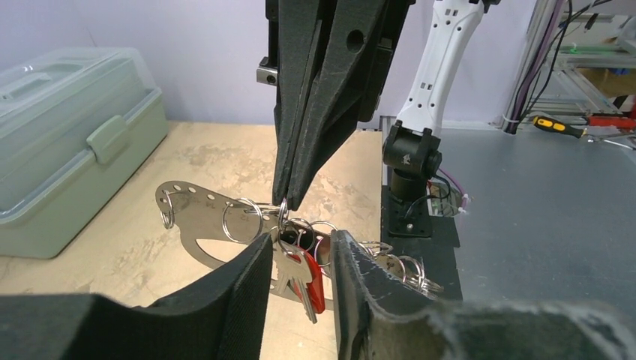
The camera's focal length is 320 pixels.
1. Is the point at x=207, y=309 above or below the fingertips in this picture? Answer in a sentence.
The point at x=207, y=309 appears below the fingertips in the picture.
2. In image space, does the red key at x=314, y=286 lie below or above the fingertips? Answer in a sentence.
The red key at x=314, y=286 appears below the fingertips in the picture.
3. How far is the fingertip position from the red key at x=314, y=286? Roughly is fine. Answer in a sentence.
The red key at x=314, y=286 lies roughly 32 millimetres from the fingertips.
